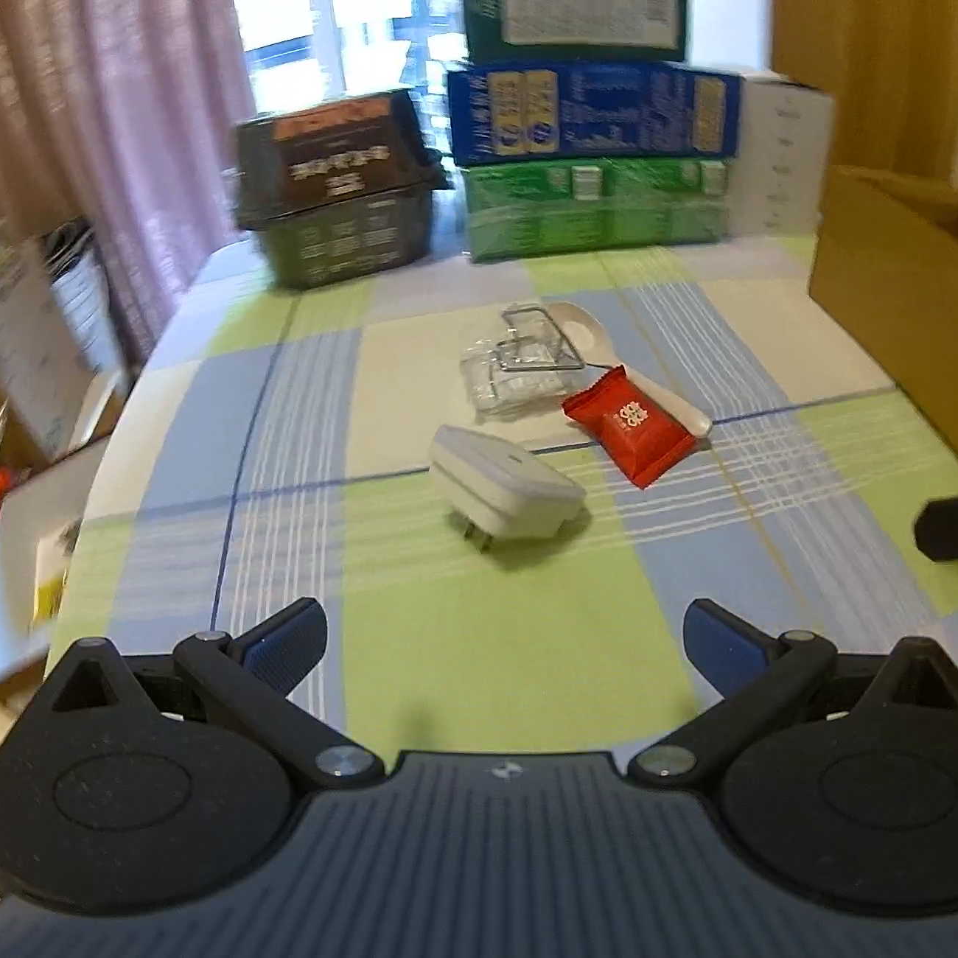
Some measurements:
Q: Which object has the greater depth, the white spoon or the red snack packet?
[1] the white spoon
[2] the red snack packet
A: 1
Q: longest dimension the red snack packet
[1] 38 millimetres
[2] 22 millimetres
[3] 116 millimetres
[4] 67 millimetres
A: 4
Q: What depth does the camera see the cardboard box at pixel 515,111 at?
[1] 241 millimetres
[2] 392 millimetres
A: 2
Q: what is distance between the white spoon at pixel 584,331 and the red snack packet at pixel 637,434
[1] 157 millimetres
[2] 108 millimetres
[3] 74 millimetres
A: 2
